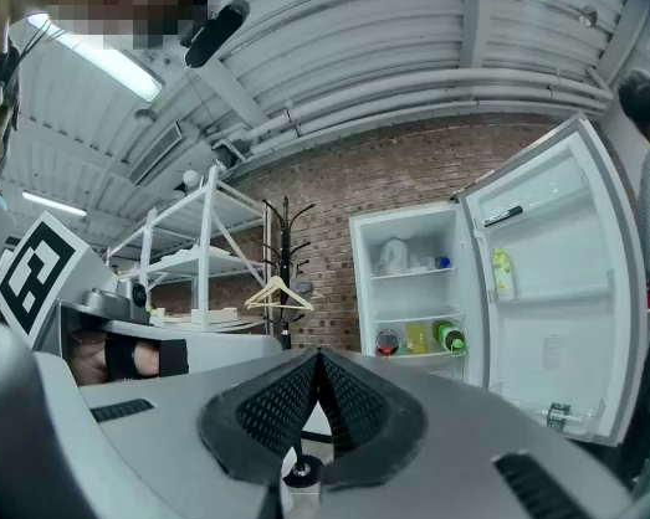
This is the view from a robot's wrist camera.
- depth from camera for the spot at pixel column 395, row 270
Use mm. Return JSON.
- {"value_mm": 964}
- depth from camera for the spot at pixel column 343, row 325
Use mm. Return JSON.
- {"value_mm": 1296}
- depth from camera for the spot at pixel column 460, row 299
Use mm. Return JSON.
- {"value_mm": 765}
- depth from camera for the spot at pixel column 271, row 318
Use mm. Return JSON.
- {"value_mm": 1374}
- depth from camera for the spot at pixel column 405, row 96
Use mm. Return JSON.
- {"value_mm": 1124}
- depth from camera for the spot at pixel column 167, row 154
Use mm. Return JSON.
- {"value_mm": 1513}
